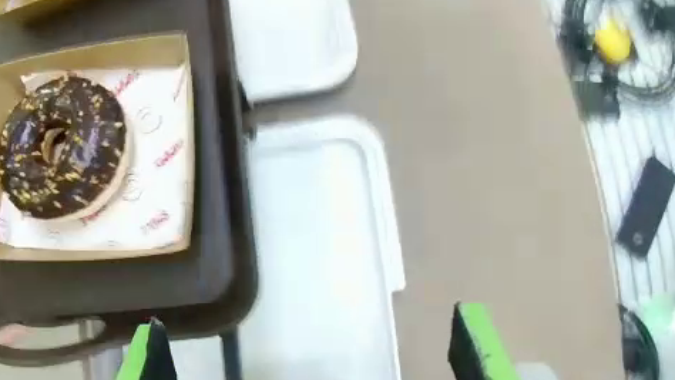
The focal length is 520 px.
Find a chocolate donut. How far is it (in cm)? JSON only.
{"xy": [60, 151], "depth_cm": 29.7}
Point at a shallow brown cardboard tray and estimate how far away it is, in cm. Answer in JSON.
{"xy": [168, 49], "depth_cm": 31.8}
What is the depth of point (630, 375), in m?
0.534
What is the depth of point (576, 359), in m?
0.456
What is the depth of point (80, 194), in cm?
29.5
